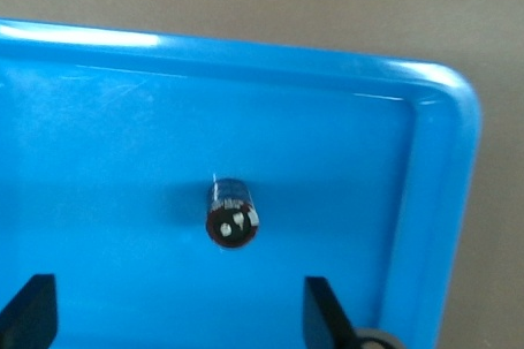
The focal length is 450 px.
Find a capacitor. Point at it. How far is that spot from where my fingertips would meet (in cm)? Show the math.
Where the fingertips would meet: at (179, 303), depth ≈ 16.4 cm
Capacitor: at (230, 212), depth ≈ 25.1 cm
Forward = object depth - fingertip depth = 25.1 - 16.4 = 8.7 cm
Right of the fingertips ≈ 2.3 cm
Down from the fingertips ≈ -1.9 cm
Straight-line distance = sqrt(forward^2 + right^2 + down^2) = sqrt(8.7^2 + 2.3^2 + (-1.9)^2) = 9.2 cm
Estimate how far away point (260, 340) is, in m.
0.317
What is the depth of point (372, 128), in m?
0.291
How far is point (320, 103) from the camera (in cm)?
28.9
